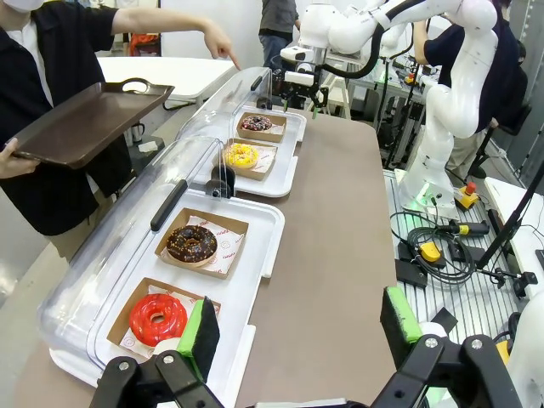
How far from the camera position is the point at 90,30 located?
563mm

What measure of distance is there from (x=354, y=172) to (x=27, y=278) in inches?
70.96

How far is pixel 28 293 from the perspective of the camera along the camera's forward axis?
129.3cm

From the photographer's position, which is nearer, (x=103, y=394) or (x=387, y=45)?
(x=103, y=394)

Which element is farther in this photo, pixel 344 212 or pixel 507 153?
pixel 507 153

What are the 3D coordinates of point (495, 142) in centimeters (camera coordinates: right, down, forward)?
(307.0, -90.6, 337.9)

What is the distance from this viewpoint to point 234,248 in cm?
57.5

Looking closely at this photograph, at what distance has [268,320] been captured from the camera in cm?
48.7

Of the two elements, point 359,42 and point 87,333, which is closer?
point 87,333

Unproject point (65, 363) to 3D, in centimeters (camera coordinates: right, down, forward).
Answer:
(-31.3, 23.5, 35.1)

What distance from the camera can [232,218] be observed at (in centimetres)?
63.0

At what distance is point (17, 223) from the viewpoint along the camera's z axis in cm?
137.2

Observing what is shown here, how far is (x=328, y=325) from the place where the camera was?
1.605 feet

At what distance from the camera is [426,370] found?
0.082m

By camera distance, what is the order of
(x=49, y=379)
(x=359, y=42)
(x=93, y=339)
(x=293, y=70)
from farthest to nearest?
(x=293, y=70) > (x=359, y=42) > (x=49, y=379) > (x=93, y=339)

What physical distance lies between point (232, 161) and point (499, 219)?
3.399 feet

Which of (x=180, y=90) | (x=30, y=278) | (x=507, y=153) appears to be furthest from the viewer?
(x=507, y=153)

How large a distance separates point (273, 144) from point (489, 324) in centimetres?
80.7

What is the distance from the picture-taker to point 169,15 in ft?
2.096

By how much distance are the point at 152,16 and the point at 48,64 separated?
0.287 metres

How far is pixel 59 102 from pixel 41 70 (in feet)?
0.289

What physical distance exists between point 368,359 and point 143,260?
432 mm

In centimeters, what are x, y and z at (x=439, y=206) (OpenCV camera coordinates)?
(58.5, -0.8, 96.2)
